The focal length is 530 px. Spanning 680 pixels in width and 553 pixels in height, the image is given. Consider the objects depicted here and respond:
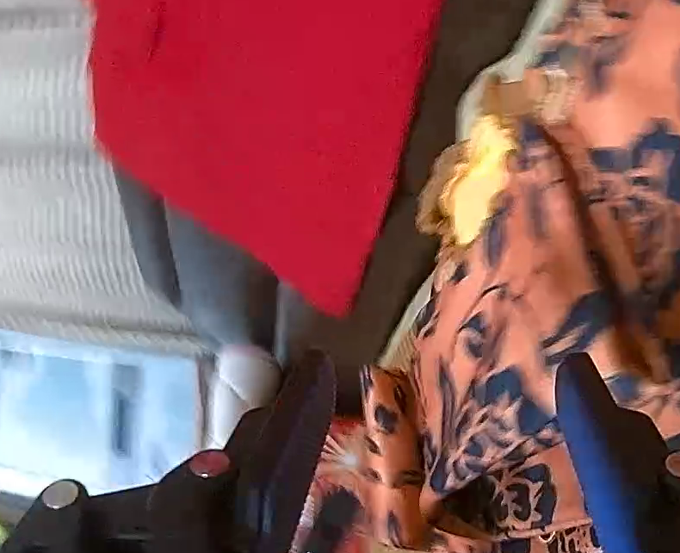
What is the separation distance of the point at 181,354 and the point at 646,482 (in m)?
1.698

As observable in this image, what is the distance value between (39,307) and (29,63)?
0.920 m

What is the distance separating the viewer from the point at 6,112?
96.3cm

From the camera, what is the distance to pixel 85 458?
4.867 ft

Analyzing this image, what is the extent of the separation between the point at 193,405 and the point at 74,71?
105.6 centimetres

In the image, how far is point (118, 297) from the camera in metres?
1.502

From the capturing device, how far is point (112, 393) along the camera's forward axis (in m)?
1.584

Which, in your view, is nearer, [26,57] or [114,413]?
[26,57]

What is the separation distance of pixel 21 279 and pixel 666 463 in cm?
171.5

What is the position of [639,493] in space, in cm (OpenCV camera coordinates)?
(4.6, 3.7, 7.1)

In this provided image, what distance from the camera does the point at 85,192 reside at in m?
1.157

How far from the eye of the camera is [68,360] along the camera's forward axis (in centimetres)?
161.0

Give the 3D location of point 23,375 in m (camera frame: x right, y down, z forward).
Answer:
(-1.093, 0.359, 1.565)

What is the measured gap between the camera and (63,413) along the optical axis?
153.4 cm

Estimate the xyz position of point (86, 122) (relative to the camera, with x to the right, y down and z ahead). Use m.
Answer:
(-0.546, -0.300, 0.996)

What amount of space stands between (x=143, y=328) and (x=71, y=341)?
0.915ft

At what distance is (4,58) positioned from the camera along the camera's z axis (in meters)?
0.855

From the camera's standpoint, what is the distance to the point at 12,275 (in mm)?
1418

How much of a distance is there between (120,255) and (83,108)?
0.476m
